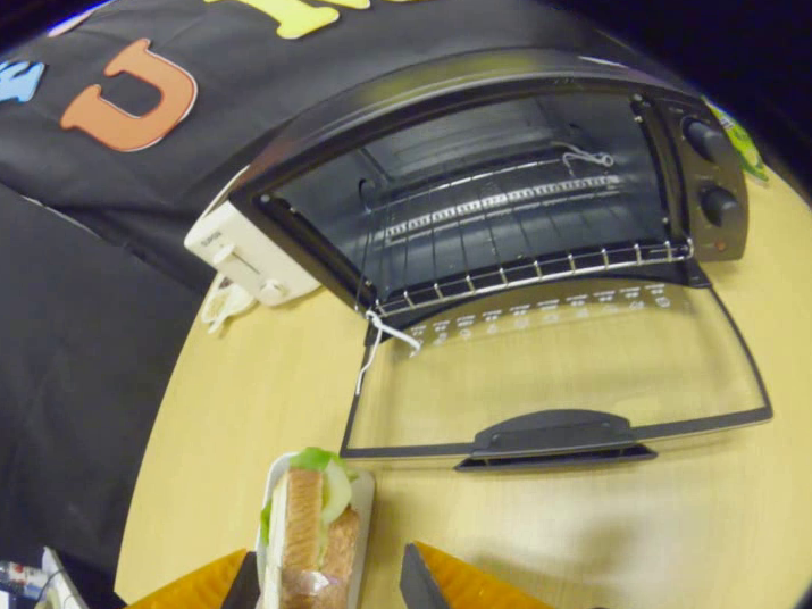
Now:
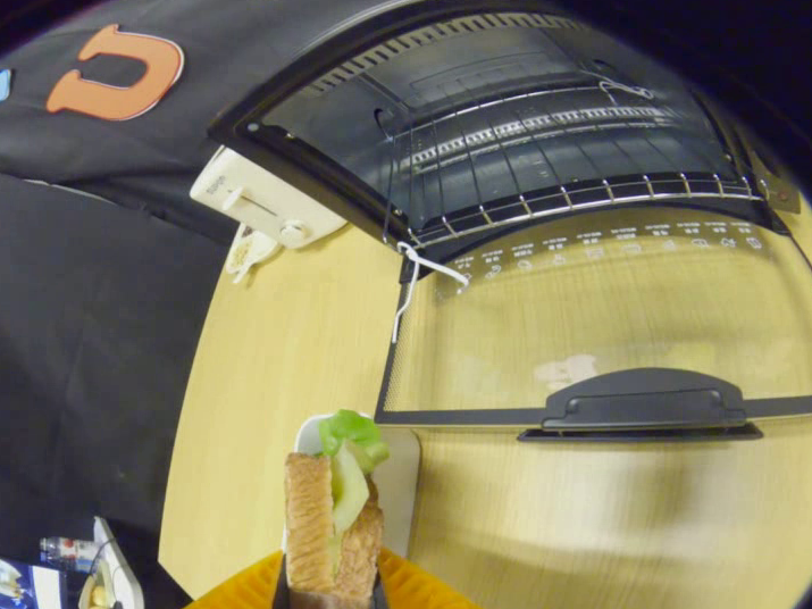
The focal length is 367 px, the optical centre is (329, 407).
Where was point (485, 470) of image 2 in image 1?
[429, 497]
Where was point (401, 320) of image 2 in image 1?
[363, 377]
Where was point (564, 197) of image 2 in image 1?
[504, 274]
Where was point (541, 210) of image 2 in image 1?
[485, 286]
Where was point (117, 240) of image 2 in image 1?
[97, 275]
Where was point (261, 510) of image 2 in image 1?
[225, 540]
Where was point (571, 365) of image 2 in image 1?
[501, 413]
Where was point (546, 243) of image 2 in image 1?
[485, 315]
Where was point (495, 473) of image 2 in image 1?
[438, 498]
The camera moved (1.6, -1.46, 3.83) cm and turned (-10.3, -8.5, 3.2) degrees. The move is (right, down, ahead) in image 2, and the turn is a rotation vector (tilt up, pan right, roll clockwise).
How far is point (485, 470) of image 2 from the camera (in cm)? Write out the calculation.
Same point in image 1: (429, 497)
Lens distortion: too large to triangulate
Depth ≈ 16.9 cm
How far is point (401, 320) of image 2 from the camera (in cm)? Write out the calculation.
Same point in image 1: (363, 377)
Lens distortion: too large to triangulate
Depth ≈ 24.1 cm
